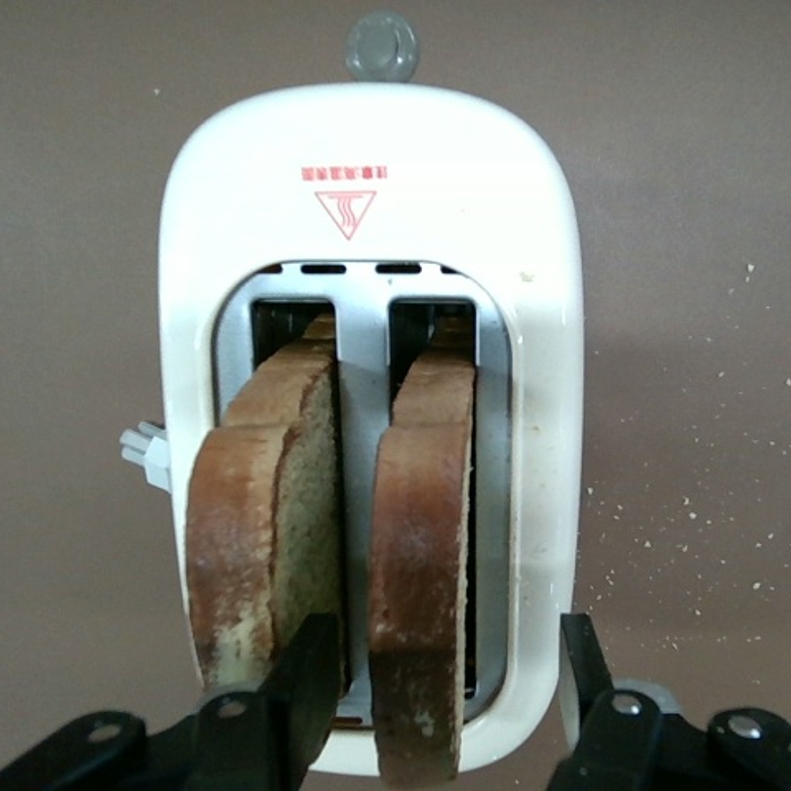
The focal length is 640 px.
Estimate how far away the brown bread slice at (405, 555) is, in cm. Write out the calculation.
True size ≈ 1.9 cm
Edge pixels: (371, 554), (465, 557)
Size in pixels = sqrt((465 - 371)^2 + (557 - 554)^2) = 94 px
Depth = focal length * true size / size in pixels = 640 * 1.9 / 94 = 12.9 cm
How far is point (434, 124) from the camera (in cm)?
17.4
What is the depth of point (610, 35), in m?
0.31
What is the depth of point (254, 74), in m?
0.32
